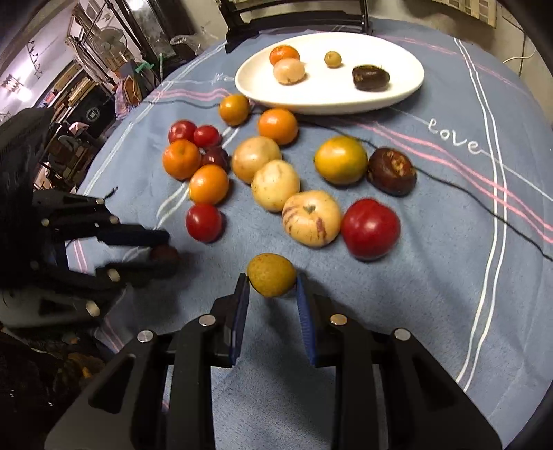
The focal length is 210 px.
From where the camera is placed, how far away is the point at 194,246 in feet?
0.599

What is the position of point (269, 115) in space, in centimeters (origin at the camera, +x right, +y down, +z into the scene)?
(-0.4, -10.4, 18.2)

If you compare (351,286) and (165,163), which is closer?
(351,286)

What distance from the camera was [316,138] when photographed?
193 millimetres

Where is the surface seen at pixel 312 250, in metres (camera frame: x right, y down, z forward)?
(0.028, 0.018, 0.151)

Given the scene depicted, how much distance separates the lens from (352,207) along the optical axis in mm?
129

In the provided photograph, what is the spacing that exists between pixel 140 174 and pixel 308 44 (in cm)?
35.0

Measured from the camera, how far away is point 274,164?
15.4 cm

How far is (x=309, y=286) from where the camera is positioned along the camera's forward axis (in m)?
0.104

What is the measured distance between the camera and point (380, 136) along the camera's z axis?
171mm

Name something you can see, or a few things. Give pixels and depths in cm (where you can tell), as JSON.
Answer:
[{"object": "wrinkled dark brown fruit", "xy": [391, 171], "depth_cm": 13.7}, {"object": "big red tomato", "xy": [371, 228], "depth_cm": 11.6}, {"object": "black cable", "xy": [483, 205]}, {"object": "white oval plate", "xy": [397, 90]}, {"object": "small yellow-brown fruit", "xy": [271, 274], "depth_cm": 11.3}, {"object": "striped pale fruit", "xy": [311, 217], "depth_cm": 13.3}]

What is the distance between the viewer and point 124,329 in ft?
0.537

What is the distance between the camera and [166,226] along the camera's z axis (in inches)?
7.95

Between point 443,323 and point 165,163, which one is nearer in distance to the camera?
point 443,323

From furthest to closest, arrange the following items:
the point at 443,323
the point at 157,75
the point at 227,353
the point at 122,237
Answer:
the point at 157,75 → the point at 122,237 → the point at 443,323 → the point at 227,353

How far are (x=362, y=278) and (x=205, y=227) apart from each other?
12.4cm

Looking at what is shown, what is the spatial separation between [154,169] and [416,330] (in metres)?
0.333
